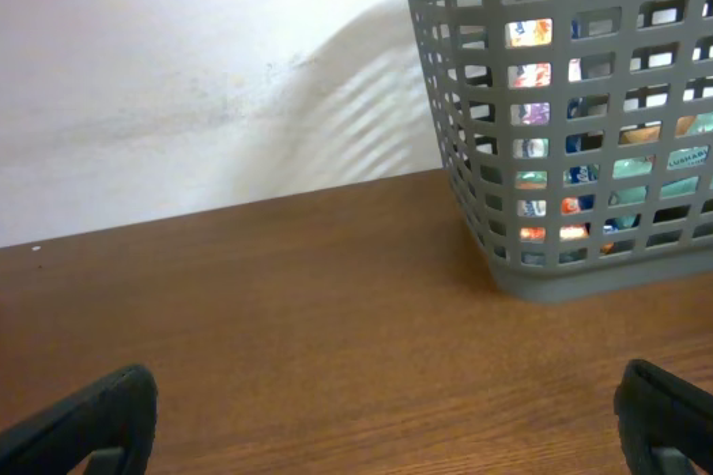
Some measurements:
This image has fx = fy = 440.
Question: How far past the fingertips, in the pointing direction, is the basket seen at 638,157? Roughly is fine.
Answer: 8 in

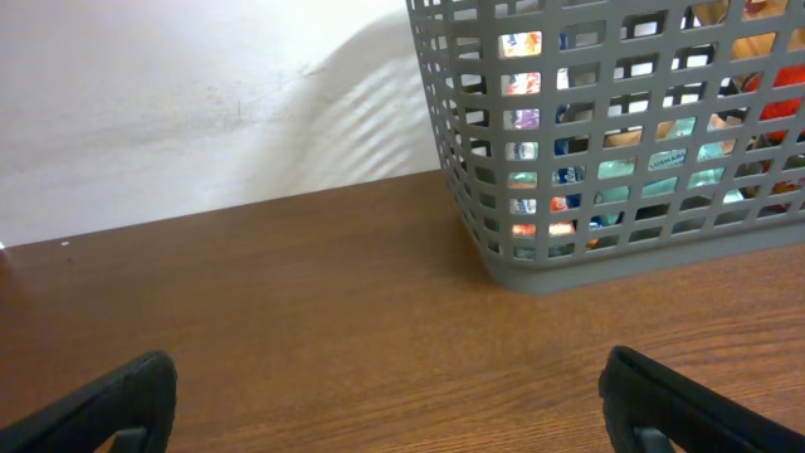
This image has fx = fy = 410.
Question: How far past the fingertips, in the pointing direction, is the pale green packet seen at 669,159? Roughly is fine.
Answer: 8 in

